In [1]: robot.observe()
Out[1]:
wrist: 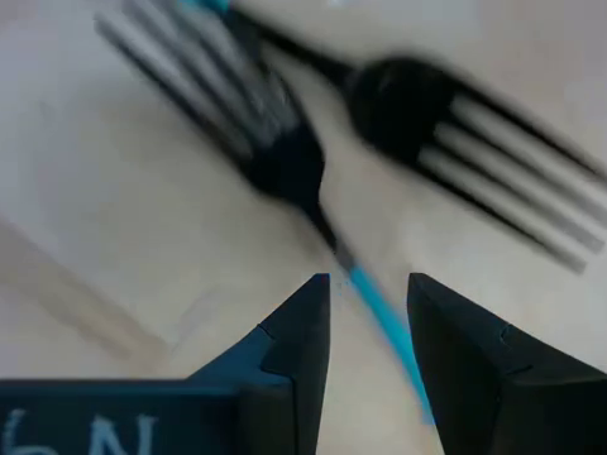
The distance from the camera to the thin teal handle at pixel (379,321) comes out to 136 mm.
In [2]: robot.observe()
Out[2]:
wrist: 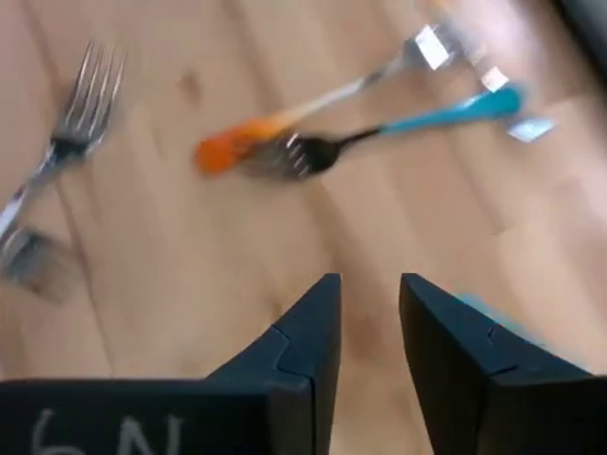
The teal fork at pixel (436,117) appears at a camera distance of 267 mm.
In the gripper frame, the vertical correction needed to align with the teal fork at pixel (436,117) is 26 mm up.
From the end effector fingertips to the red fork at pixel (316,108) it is 177 mm.
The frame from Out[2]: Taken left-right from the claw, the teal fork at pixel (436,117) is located 51 mm right.
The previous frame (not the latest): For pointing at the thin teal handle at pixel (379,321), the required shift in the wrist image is down.
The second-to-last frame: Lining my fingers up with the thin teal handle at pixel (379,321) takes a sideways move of 3 mm right.
